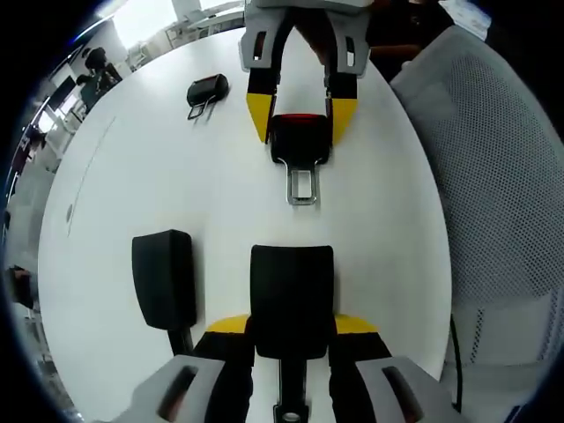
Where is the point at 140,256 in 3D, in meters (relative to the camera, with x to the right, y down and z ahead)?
(-0.112, 0.024, 0.105)

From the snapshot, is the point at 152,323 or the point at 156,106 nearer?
the point at 152,323

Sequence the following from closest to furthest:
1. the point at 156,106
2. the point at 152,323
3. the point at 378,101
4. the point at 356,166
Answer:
the point at 152,323 < the point at 356,166 < the point at 378,101 < the point at 156,106

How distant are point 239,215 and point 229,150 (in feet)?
0.224

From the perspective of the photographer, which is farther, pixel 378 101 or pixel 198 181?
pixel 378 101

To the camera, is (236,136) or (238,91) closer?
(236,136)

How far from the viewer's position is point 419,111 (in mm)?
175

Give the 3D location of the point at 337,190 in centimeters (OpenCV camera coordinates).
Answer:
(3.8, -2.7, 14.7)

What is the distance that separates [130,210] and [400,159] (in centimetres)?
29.0

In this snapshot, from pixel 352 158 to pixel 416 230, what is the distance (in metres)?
0.086

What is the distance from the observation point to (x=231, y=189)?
0.492 ft

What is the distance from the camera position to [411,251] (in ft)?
0.431

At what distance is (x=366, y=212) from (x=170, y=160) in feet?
0.658

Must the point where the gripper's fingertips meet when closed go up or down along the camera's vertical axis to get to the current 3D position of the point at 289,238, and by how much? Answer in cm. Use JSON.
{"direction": "up", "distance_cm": 4.8}

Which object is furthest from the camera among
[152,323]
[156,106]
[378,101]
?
[156,106]

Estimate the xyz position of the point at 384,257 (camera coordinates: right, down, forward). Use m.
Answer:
(0.074, 0.026, 0.131)

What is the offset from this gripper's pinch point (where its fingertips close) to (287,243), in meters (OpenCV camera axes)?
(-0.005, -0.044, 0.021)

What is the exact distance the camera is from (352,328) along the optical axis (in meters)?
0.079

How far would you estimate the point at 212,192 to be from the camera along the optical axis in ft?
0.491

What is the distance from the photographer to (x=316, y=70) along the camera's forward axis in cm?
20.0

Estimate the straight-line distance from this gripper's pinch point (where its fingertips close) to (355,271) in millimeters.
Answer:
52

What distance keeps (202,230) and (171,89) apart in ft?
0.943

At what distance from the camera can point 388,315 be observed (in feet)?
0.390

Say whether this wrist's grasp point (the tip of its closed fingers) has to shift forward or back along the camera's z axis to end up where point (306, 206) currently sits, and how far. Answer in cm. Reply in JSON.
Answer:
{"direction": "forward", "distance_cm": 2.8}

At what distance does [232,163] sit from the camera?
0.157 metres

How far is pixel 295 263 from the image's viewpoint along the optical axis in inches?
4.04

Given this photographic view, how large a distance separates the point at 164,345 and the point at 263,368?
3.71 inches
